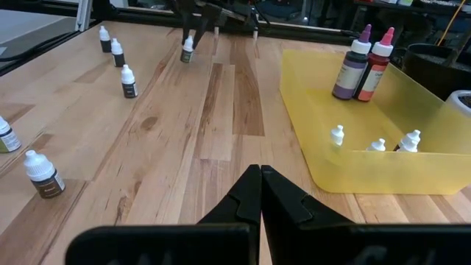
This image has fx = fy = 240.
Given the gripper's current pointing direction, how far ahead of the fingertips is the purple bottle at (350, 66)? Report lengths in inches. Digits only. 12.1
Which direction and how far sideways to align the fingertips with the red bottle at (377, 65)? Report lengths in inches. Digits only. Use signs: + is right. +8.7
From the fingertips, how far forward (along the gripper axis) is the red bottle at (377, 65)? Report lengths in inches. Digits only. 12.0
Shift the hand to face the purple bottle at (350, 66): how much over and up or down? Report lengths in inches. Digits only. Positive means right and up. (+7.1, +0.9)
